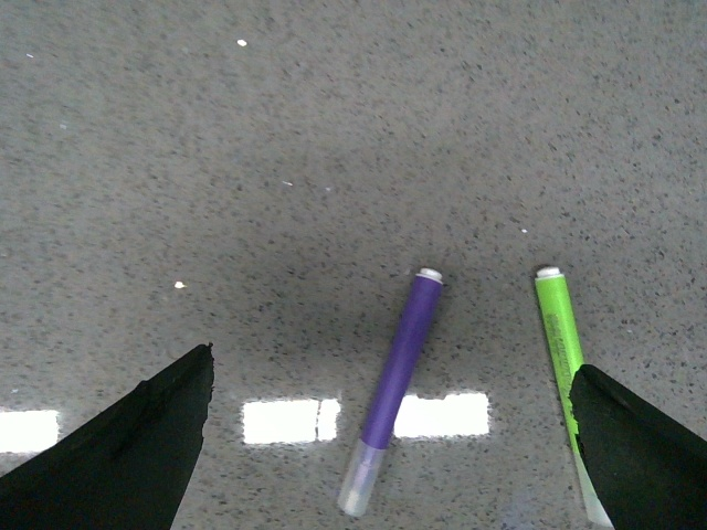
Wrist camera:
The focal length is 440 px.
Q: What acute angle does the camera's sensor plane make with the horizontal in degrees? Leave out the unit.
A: 9
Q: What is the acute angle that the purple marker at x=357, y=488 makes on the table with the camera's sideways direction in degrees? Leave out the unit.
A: 70
